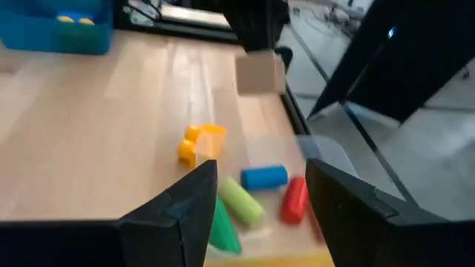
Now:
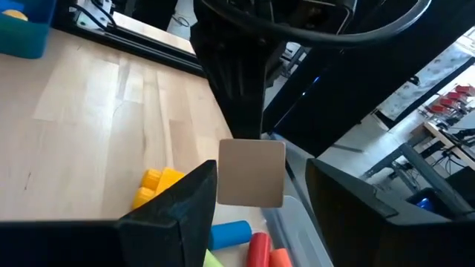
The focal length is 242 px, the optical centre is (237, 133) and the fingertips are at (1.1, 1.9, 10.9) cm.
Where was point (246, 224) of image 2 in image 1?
[283, 170]
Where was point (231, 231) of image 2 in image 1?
[266, 175]
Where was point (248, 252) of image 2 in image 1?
[285, 195]
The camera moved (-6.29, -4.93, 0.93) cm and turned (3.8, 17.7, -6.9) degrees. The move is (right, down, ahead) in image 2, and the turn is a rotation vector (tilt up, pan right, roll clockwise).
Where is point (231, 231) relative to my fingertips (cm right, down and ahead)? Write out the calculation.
Match in image 1: (266, 175)
Lens distortion: small
Corrected for the turn = (266, 175) rotated by (-3.8, -17.7, 6.9) degrees = (184, 191)
Parallax in x = 184 - 231 = -47 px
Pixels from centre = 184 - 237 = -53 px
Depth = (focal length × move right - pixels from centre × move ahead) / parallax = (242 × (-6.29) - (-53) × 0.93) / (-47) = (-1522.18 - (-49.29)) / (-47) = -1472.89 / (-47) = 31.3 cm
Right of the camera = (x - centre x) × depth / focal length = (231 - 237) × 31.3 / 242 = -0.8 cm
Down from the camera = (y - centre y) × depth / focal length = (231 - 133) × 31.3 / 242 = 12.7 cm
From the fingertips = (right, down, depth) - fingertips = (-0.8, 12.7, 31.3) - (1.1, 1.9, 10.9) = (-1.9, 10.8, 20.4) cm
Between the fingers? no
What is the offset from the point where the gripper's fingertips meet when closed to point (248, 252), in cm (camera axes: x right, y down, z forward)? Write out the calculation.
Match in image 1: (285, 195)
Lens distortion: small
Corrected for the turn = (285, 195) rotated by (-3.8, -17.7, 6.9) degrees = (201, 213)
Parallax in x = 201 - 248 = -47 px
Pixels from centre = 201 - 237 = -36 px
Depth = (focal length × move right - pixels from centre × move ahead) / parallax = (242 × (-6.29) - (-36) × 0.93) / (-47) = (-1522.18 - (-33.48)) / (-47) = -1488.7 / (-47) = 31.7 cm
Right of the camera ≈ 1.5 cm
Down from the camera ≈ 15.8 cm
From the fingertips = (right, down, depth) - fingertips = (1.5, 15.8, 31.7) - (1.1, 1.9, 10.9) = (0.4, 13.9, 20.8) cm
Between the fingers? no
